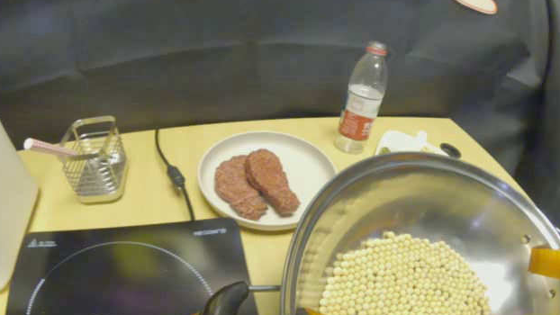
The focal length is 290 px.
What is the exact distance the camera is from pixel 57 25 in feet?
1.039

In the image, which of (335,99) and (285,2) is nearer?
(285,2)

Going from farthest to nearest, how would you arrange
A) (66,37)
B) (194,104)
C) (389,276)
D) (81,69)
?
1. (194,104)
2. (81,69)
3. (66,37)
4. (389,276)

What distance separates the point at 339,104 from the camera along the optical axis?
24.20 inches

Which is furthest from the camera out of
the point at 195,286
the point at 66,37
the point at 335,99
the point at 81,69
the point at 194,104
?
the point at 335,99

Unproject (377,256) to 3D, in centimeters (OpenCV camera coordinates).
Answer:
(8.5, 9.2, 22.1)

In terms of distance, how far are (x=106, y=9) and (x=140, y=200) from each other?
356 millimetres

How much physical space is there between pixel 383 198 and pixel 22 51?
58.6 centimetres

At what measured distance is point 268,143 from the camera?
49.8 centimetres

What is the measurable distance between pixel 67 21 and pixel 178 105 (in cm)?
28.6

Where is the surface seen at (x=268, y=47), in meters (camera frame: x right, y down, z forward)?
(-0.015, -0.227, 0.485)

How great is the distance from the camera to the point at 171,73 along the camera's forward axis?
467 millimetres

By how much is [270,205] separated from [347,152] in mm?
214

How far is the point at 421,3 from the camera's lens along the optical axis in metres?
0.482

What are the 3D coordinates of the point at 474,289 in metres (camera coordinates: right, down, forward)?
(0.189, 0.130, 0.196)

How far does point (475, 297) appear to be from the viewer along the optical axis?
18.8cm

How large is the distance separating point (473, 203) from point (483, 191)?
0.017 meters

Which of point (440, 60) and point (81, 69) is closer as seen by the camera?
point (81, 69)

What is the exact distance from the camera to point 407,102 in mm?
652

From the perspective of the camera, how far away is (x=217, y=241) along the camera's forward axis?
0.938ft

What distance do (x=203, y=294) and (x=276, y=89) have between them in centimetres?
44.3

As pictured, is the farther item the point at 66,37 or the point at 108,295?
the point at 66,37

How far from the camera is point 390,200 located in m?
0.232
